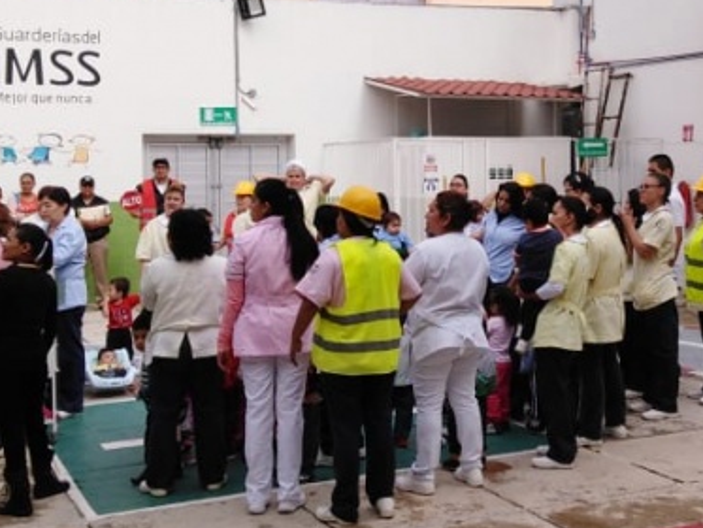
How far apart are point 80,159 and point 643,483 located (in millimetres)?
11416

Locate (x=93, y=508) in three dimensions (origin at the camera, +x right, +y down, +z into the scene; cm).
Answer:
(-142, 134, 685)

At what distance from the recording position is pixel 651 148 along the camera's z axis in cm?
1727

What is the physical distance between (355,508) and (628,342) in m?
3.40

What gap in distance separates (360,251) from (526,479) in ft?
6.26

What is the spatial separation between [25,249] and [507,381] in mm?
3578

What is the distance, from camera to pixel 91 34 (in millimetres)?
16684

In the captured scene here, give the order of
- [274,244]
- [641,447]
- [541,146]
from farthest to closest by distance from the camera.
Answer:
[541,146] → [641,447] → [274,244]

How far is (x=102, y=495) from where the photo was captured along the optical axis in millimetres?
7102

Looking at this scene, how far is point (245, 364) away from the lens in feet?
21.5

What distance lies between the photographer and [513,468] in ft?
24.5

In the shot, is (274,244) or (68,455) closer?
(274,244)

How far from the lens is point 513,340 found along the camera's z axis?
8.61m

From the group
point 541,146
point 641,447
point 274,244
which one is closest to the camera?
point 274,244

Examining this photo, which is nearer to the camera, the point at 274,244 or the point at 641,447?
the point at 274,244

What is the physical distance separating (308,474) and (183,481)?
2.44ft

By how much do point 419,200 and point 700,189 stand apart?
7672mm

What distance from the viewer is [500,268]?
356 inches

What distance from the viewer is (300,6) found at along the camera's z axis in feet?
59.1

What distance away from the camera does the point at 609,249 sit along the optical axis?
7492mm

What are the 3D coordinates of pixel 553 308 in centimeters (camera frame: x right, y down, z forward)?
(126, 27, 739)

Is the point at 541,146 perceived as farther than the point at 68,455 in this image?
Yes

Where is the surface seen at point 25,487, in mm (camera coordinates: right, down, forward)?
(-1753, 1200, 6721)
